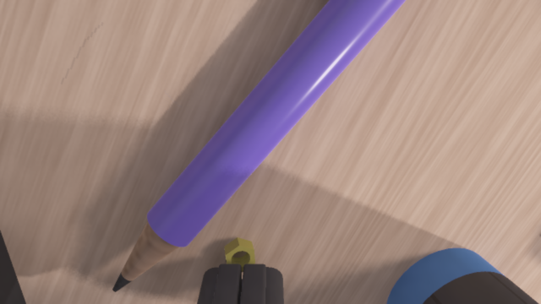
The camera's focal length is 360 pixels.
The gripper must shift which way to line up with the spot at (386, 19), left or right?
Right.
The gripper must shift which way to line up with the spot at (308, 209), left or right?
Right.
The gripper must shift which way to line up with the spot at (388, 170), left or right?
Right.
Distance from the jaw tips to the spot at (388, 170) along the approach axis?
Around 2 centimeters.
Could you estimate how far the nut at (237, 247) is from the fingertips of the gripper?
Around 1 centimeter.
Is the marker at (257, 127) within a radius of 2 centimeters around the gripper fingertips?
No.
